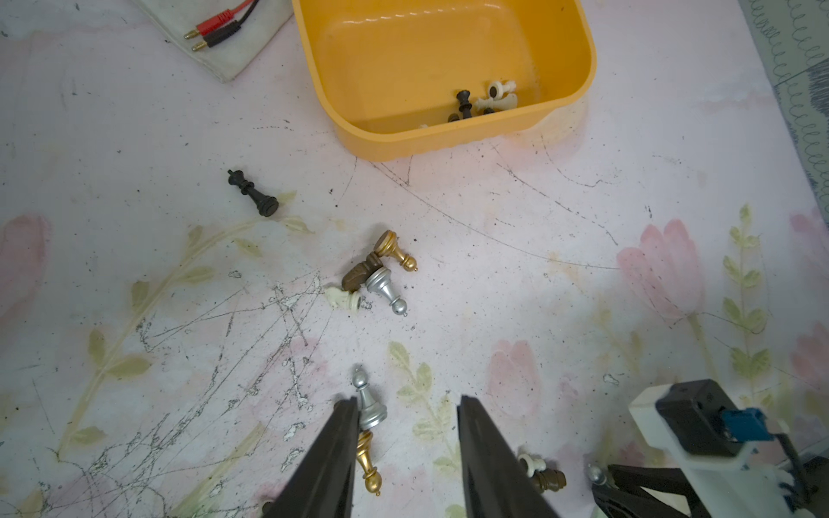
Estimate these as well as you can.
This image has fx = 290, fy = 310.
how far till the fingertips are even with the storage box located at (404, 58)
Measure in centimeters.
27.9cm

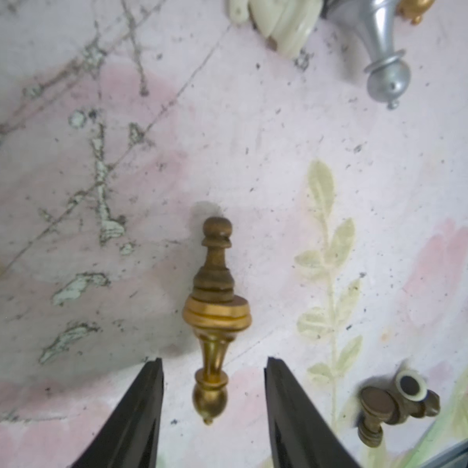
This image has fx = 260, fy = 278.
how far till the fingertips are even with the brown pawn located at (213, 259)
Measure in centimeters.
2.0cm

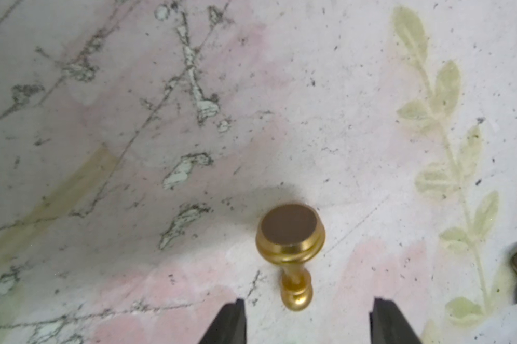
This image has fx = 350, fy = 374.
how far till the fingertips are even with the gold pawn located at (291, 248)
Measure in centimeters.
2.7cm

